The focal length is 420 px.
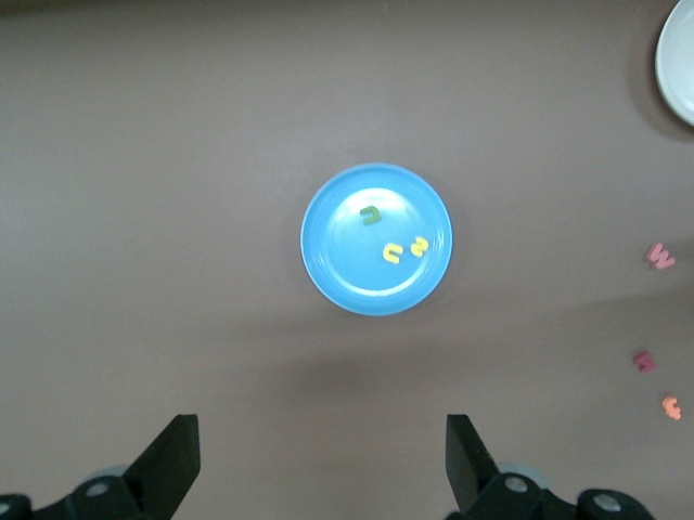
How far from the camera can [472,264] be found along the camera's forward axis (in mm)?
574

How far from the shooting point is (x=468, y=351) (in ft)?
1.922

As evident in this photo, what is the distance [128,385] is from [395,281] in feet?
1.334

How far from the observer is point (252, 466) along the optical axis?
23.83 inches

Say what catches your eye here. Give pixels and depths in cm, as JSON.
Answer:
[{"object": "blue plate", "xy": [345, 273], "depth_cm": 56.8}]

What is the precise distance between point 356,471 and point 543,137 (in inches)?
21.03

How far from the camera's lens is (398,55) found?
1.798 ft

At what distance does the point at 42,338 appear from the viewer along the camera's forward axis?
59.0 centimetres

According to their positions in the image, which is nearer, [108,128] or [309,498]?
[108,128]

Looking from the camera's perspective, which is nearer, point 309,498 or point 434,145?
point 434,145

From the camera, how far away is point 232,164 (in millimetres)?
564

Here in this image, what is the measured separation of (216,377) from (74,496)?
51.6 centimetres

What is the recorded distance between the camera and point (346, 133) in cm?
55.9

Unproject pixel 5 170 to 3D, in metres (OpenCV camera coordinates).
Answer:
(-0.469, -0.128, 0.568)

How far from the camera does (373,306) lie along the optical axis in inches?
22.21

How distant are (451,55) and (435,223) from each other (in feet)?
0.726

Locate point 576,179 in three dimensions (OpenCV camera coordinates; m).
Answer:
(0.304, -0.115, 0.562)
